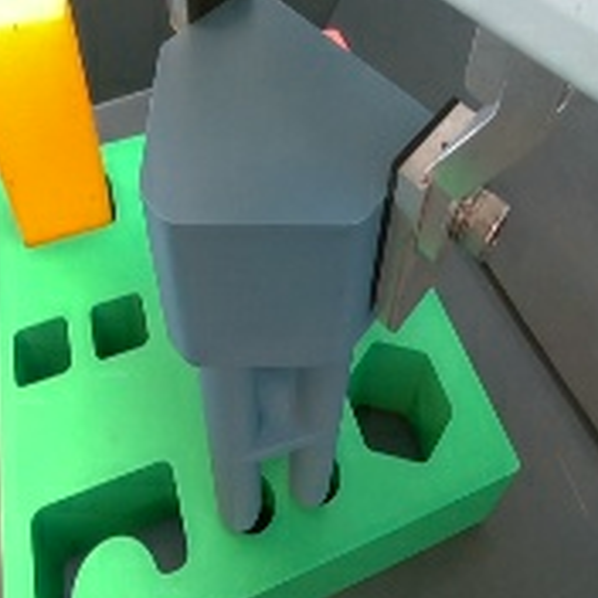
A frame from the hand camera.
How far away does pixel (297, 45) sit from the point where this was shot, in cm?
About 14cm.
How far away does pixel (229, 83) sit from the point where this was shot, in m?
0.13m.
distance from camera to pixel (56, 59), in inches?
9in, roughly.
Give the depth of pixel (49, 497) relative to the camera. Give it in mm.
Roughly 229mm.
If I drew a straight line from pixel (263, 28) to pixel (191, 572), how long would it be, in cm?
I get 16cm.
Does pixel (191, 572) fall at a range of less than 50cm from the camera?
yep
